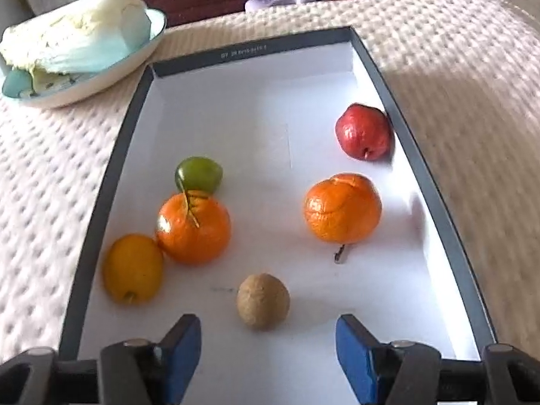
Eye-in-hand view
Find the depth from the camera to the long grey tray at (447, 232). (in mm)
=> around 183 millimetres
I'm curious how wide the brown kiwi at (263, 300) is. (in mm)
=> around 24 millimetres
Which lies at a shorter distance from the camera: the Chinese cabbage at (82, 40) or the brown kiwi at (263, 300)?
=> the brown kiwi
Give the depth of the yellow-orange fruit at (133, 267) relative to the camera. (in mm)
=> around 212 millimetres
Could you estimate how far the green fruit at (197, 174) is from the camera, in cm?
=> around 25.9 centimetres
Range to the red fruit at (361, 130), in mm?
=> around 255 millimetres
